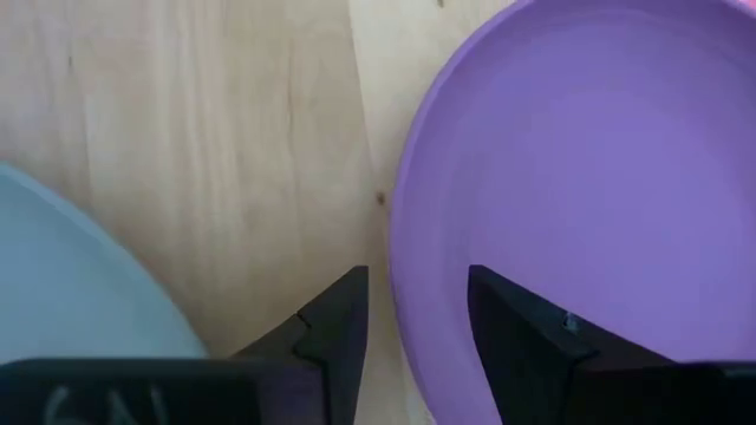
Input: I need the approach-axis distance from the fingertips to the plate @ column 591, row 155.
Output: 43 mm
Input: My fingers vs the plate @ column 591, row 155: how far apart, left to right?
Output: 67 mm to the right
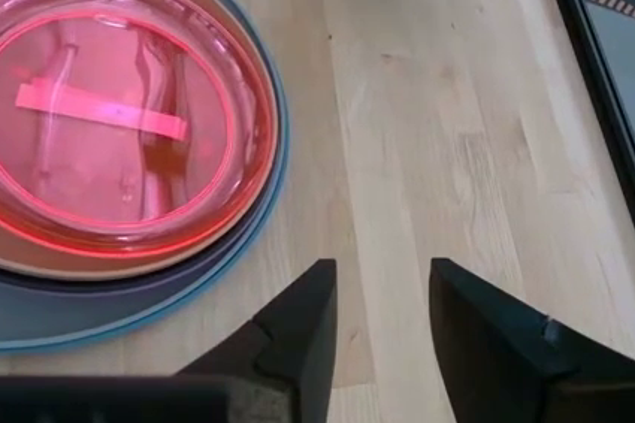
Input: I need the approach-axis distance from the fingertips to the translucent red-pink plate @ column 93, row 111.
Output: 146 mm
Input: My fingers vs the translucent red-pink plate @ column 93, row 111: how far apart, left to right?
Output: 132 mm to the left
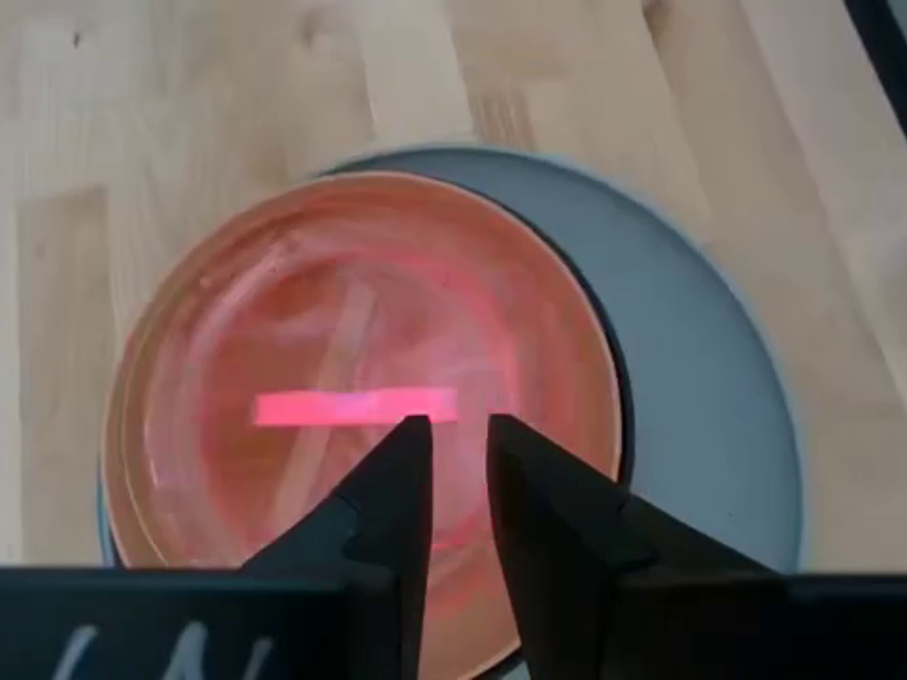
Input: I need the approach-axis distance from the fingertips to the small translucent pink plate @ column 358, row 378.
Output: 109 mm
Input: My fingers vs the small translucent pink plate @ column 358, row 378: how far apart, left to right?
Output: 26 mm to the left
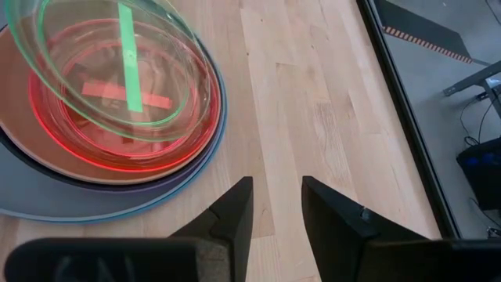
Input: I need the approach-axis distance from the fingertips to the red-pink plate @ column 160, row 162.
Output: 113 mm
Input: My fingers vs the red-pink plate @ column 160, row 162: how far apart, left to right?
Output: 93 mm to the left
